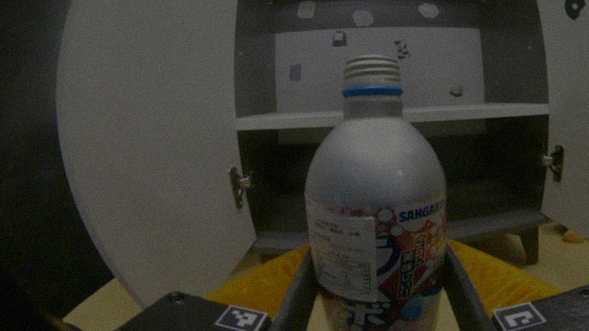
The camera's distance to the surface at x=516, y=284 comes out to 7.6 cm.
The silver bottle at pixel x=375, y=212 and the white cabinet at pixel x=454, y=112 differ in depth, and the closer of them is the silver bottle.
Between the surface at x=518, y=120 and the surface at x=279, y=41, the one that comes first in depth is the surface at x=518, y=120.
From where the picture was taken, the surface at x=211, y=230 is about 29.4 cm away.
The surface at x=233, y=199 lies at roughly 34.9 cm from the camera.
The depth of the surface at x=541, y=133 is 28.1 cm.
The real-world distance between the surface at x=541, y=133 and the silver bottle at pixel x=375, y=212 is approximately 37.4 cm.
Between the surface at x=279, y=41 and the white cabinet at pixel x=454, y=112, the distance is 44.7 cm.
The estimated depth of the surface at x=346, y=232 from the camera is 9.6 cm.
